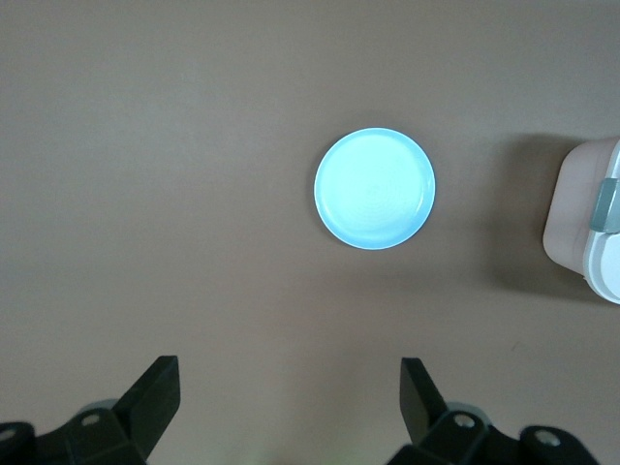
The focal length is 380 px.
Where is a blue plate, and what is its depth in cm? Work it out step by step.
Position in the image: (375, 176)
Edges: (374, 128), (374, 249)
Size in pixels = 249 − 128 = 121 px
Actual size ≈ 18.4 cm
Distance from the camera = focal length × actual size ÷ size in pixels = 380 × 18.4 ÷ 121 = 57.8 cm
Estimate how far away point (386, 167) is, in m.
0.580
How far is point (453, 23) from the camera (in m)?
0.552
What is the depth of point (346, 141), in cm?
56.4
